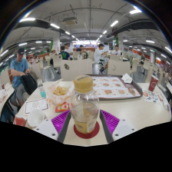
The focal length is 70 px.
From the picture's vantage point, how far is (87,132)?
0.16m

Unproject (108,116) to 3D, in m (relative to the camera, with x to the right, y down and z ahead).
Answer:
(0.040, 0.056, 0.108)

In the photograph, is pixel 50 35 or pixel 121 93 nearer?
pixel 121 93

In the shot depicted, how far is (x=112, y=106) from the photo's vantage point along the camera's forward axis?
0.920 ft

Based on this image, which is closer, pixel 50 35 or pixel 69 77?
pixel 69 77

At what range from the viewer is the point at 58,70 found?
2.75 m

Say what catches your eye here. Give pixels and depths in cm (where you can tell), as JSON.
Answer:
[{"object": "capped clear bottle", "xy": [84, 106]}, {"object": "white table", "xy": [130, 115], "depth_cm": 22.1}, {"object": "pale table", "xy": [134, 111], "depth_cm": 23.3}]

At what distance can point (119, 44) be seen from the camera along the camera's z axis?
16.472 feet

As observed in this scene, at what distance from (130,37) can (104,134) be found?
7634 millimetres

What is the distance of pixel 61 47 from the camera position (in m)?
1.88

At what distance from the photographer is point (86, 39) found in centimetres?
605.7

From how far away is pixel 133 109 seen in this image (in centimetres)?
24.7

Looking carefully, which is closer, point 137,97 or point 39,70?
point 137,97

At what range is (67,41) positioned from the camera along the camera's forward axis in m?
6.02

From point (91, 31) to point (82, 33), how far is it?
1.00 metres

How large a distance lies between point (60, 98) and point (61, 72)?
490 millimetres

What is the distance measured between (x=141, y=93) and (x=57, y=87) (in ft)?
1.70

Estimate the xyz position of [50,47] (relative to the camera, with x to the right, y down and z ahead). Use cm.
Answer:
(-348.4, -378.3, 510.3)
